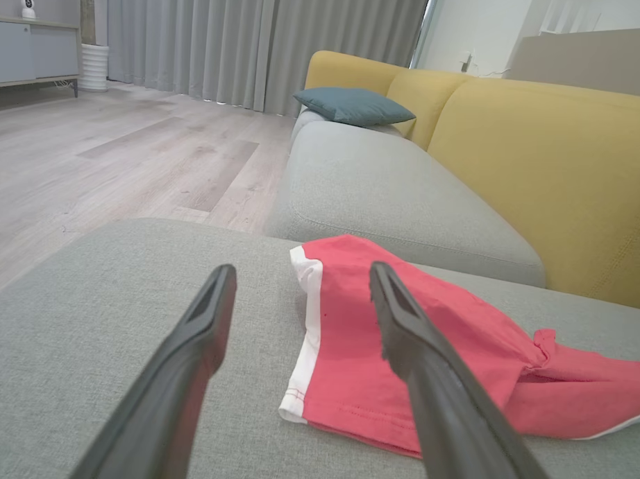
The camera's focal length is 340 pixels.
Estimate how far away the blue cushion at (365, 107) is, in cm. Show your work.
Physical span ≈ 57.4 cm
Opposite edges: (300, 101), (411, 112)
Apparent span = √((411 - 300)² + (112 - 101)²) = 112 px
Depth = focal length · physical span / apparent span = 340 · 57.4 / 112 = 174.2 cm
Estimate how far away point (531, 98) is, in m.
0.926
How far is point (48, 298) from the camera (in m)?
0.298
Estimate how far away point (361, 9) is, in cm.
313.1
